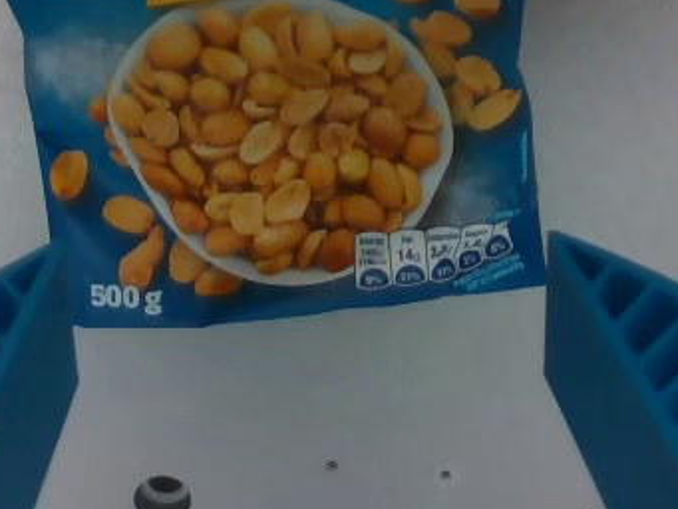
**Question:** In this image, is the spot at (444, 132) over 100 millimetres away from the camera? Return JSON.
**Answer:** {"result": true}

**Question:** Please report the distance between the lens and the spot at (299, 84). In mm, please. Return JSON.
**Answer:** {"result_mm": 298}

**Question:** ok so the spot at (166, 197) and the spot at (496, 442), which one is further away from the camera in this shot
Return JSON.
**Answer:** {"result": "spot at (496, 442)"}

**Question:** Let me know the depth of the spot at (134, 4). In mm, please. Return JSON.
**Answer:** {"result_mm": 289}

**Question:** Find the depth of the spot at (8, 86). In mm, please. Return JSON.
**Answer:** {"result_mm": 327}

